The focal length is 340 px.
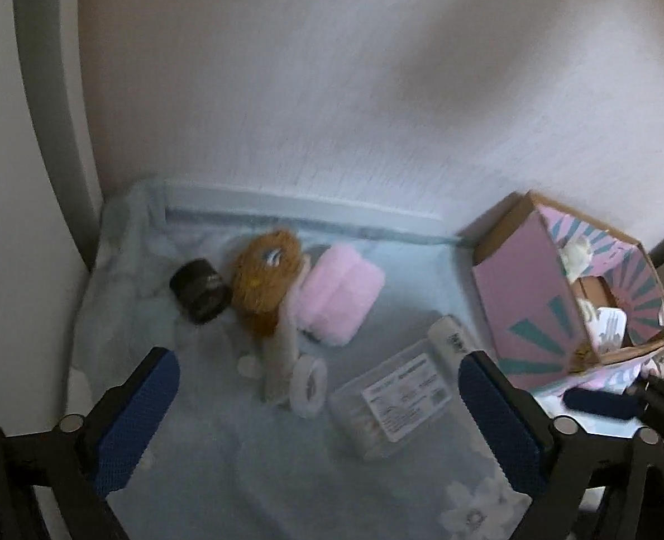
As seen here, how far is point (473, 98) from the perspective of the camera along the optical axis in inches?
7.46

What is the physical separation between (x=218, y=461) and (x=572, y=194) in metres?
0.367

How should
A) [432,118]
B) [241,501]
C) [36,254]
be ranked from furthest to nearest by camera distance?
[432,118] → [241,501] → [36,254]

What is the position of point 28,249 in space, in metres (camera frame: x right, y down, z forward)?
(-0.136, -0.009, 0.109)

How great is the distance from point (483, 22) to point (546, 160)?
139mm

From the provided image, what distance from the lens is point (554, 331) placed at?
0.226 m

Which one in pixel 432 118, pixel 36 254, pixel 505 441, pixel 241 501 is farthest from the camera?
pixel 432 118

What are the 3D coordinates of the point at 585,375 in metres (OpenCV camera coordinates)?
(0.191, 0.079, 0.197)

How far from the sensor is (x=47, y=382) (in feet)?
0.390

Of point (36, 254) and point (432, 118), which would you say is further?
point (432, 118)

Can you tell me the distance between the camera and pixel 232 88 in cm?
17.0

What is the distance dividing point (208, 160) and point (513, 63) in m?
0.211

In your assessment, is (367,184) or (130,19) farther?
(367,184)

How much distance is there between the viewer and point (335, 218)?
26.7 centimetres

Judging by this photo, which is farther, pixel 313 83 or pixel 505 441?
pixel 313 83

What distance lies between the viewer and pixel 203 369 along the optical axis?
0.194m

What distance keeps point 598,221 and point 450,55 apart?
0.274 metres

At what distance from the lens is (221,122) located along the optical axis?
0.187 m

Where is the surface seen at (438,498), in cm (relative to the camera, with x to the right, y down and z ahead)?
(7.5, 15.9, 19.2)

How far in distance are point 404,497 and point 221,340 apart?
0.527 ft

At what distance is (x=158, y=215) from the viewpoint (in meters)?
0.220

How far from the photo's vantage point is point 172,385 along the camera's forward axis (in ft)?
0.322

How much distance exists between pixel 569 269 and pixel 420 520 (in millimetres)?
279
